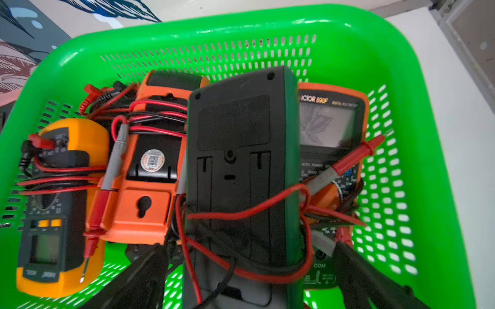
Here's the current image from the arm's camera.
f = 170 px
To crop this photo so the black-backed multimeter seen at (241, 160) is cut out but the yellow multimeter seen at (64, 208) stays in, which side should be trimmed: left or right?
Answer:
Right
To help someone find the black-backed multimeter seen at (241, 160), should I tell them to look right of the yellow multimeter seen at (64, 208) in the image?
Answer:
Yes
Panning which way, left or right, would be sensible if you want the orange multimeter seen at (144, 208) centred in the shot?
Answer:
Left
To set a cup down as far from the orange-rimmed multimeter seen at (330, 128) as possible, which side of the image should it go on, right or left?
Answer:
Left
